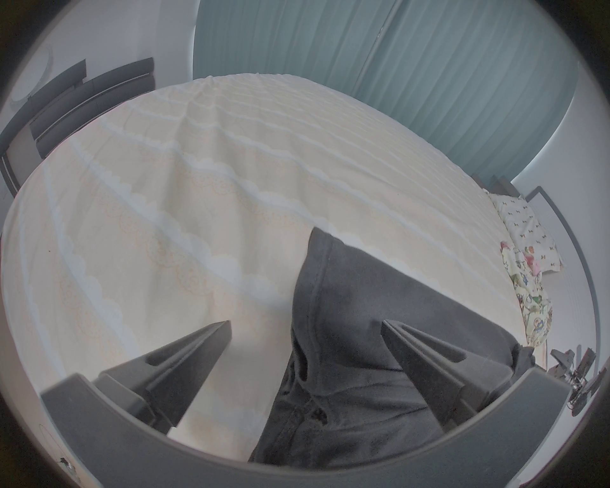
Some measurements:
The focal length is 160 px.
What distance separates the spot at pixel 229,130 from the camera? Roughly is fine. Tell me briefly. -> The camera sees the spot at pixel 229,130 at a depth of 0.19 meters.
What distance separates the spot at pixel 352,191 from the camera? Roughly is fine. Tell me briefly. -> The camera sees the spot at pixel 352,191 at a depth of 0.19 meters.
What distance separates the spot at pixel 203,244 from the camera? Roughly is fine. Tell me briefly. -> The camera sees the spot at pixel 203,244 at a depth of 0.10 meters.
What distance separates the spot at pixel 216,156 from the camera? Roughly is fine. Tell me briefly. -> The camera sees the spot at pixel 216,156 at a depth of 0.15 meters.
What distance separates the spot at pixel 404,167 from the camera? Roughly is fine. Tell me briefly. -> The camera sees the spot at pixel 404,167 at a depth of 0.31 meters.
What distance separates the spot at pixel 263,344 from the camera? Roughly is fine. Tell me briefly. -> The camera sees the spot at pixel 263,344 at a depth of 0.08 meters.
